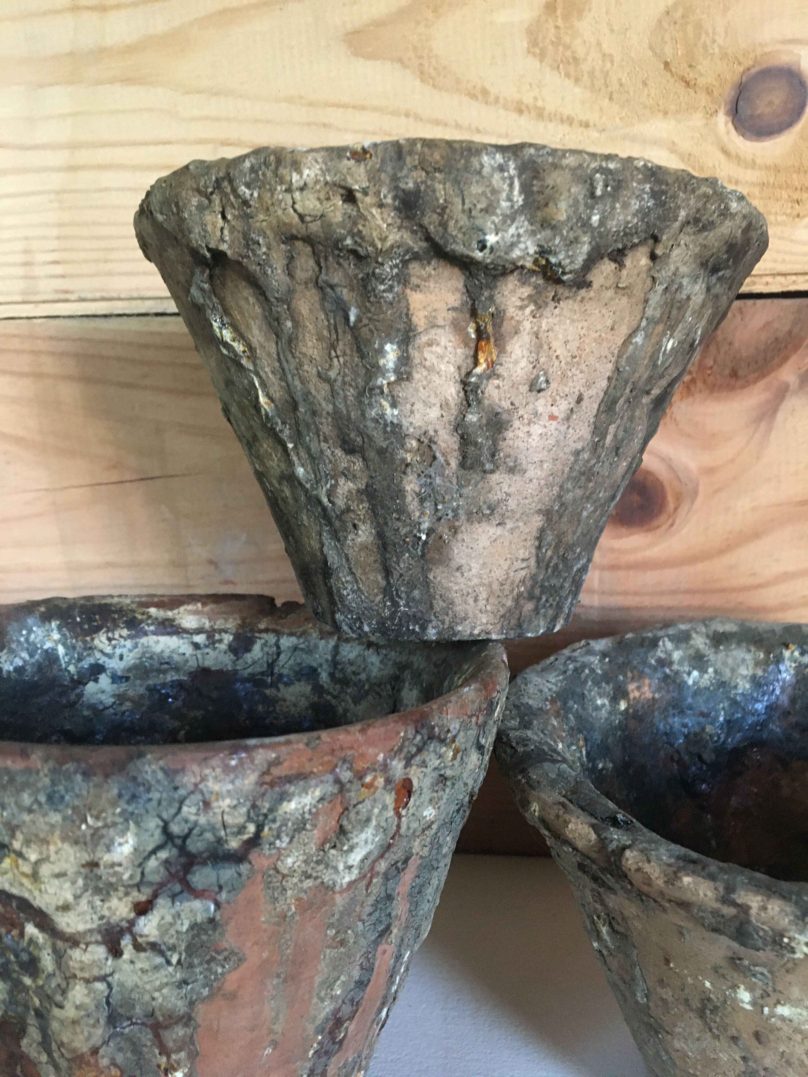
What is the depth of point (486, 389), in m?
0.175
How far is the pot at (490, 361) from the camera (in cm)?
22.2
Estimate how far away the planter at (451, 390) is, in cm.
22.2
